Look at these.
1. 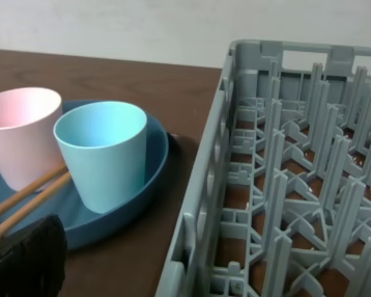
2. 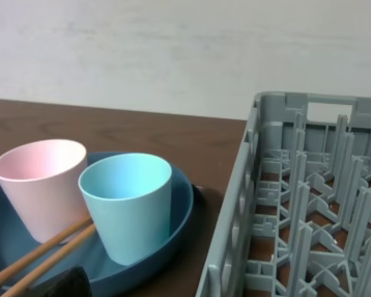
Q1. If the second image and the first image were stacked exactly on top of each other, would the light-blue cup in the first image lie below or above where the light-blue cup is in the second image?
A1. Above.

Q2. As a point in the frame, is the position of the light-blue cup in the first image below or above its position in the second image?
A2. Above.

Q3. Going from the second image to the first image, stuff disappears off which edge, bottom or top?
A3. Top.

